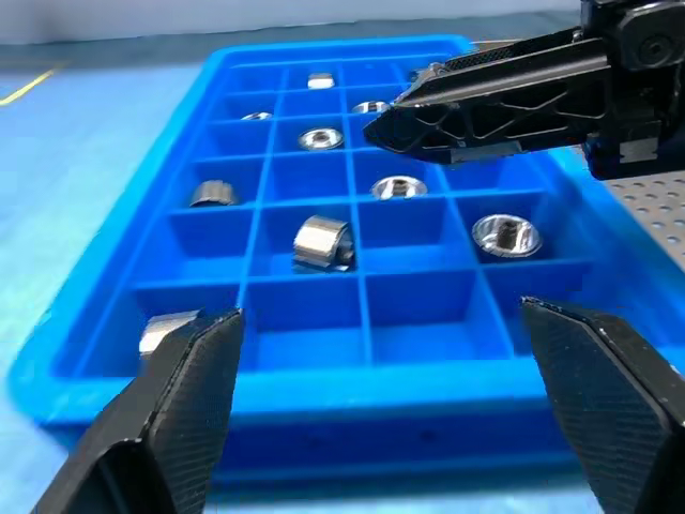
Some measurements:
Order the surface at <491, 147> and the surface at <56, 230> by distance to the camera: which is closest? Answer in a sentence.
Between the surface at <491, 147> and the surface at <56, 230>, the one closer to the camera is the surface at <491, 147>.
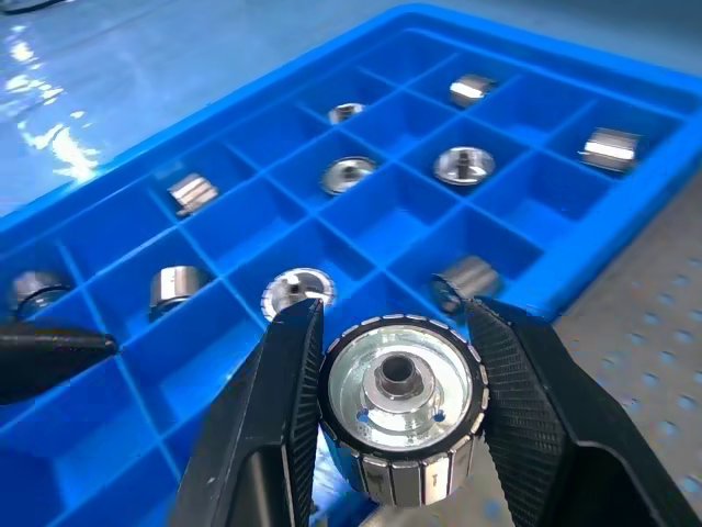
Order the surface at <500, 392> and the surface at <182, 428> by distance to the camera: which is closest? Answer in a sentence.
Between the surface at <500, 392> and the surface at <182, 428>, the one closer to the camera is the surface at <500, 392>.
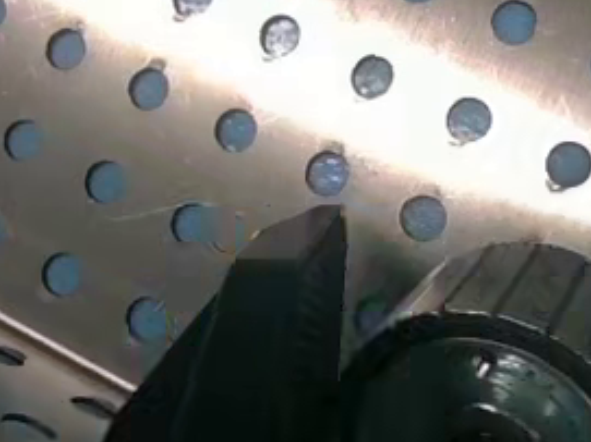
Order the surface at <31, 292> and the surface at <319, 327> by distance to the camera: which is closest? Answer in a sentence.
Between the surface at <31, 292> and the surface at <319, 327>, the one closer to the camera is the surface at <319, 327>.
